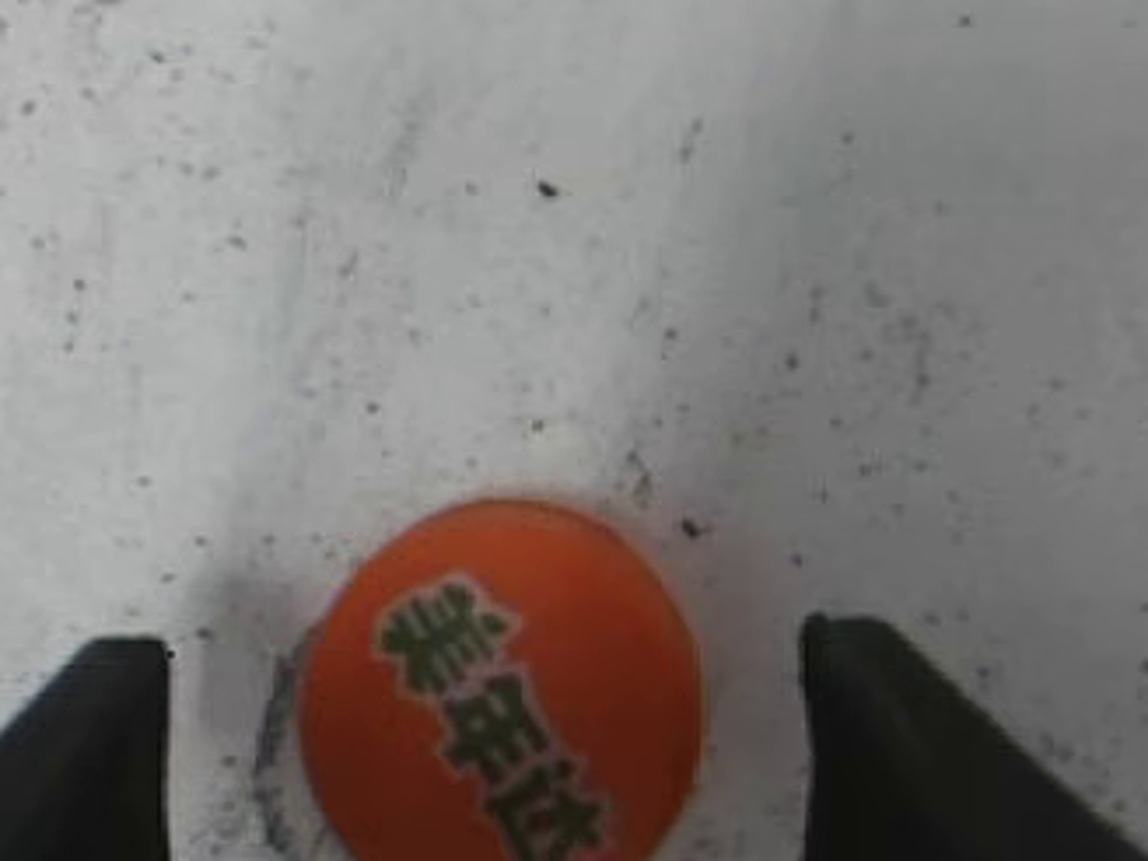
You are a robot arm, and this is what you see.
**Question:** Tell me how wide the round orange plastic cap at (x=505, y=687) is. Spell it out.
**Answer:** One inch.

